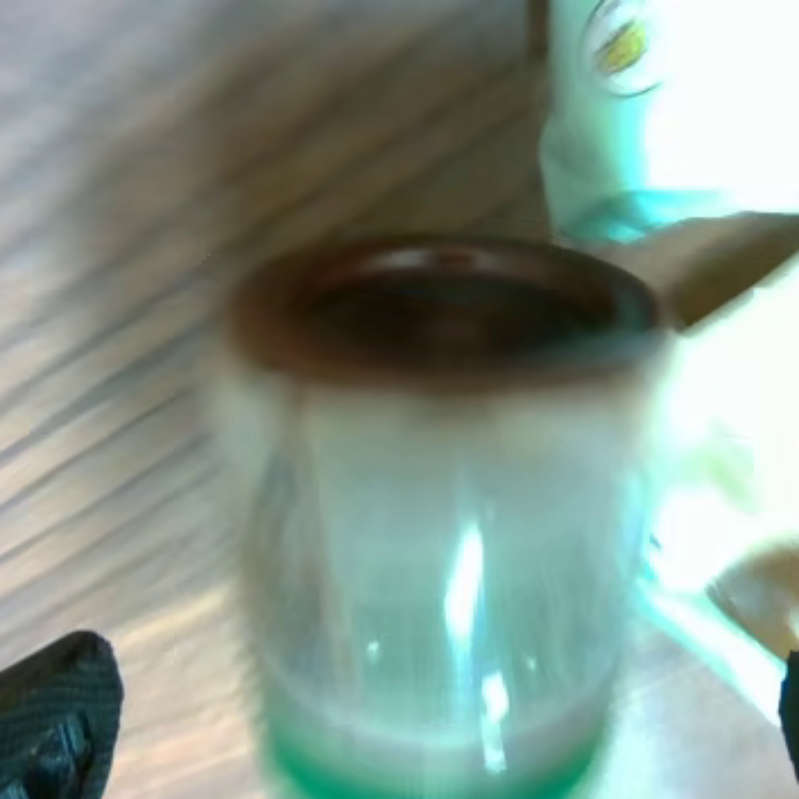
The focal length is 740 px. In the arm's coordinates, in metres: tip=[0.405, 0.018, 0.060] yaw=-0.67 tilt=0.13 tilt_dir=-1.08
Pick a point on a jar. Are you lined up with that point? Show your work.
Jar: at (460, 376)
Where the gripper would land: (455, 674)
Gap right in the image ≈ 0.002 m
Gap up in the image ≈ 0.040 m
Image right, in the arm's axes = (cos(yaw), sin(yaw)) = (cos(-0.67), sin(-0.67)) = (0.784, -0.621)
Image up, in the arm's axes = (-sin(yaw), cos(yaw)) = (0.621, 0.784)
Move = gap right × image right + gap up × image up = 0.002 × (0.784, -0.621) + 0.040 × (0.621, 0.784) = (0.026, 0.030) m
Target = tip + move = (0.405, 0.018) + (0.026, 0.030) = (0.431, 0.048) m
Length of the move = √(0.026² + 0.030²) = 0.040 m
Lined up (within 0.02 m)? 0.040 ≥ 0.02, so no
